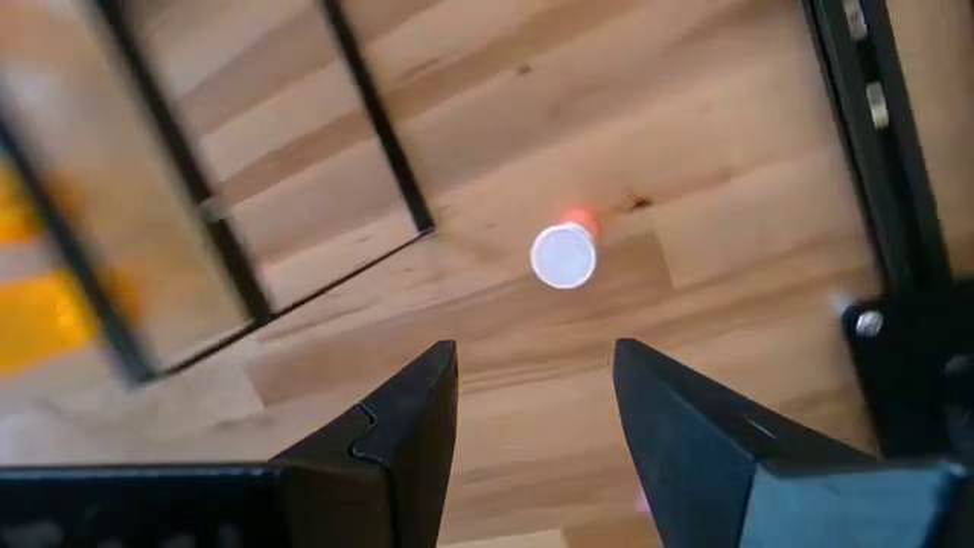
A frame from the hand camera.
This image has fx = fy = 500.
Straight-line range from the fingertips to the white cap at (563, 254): 4 in.
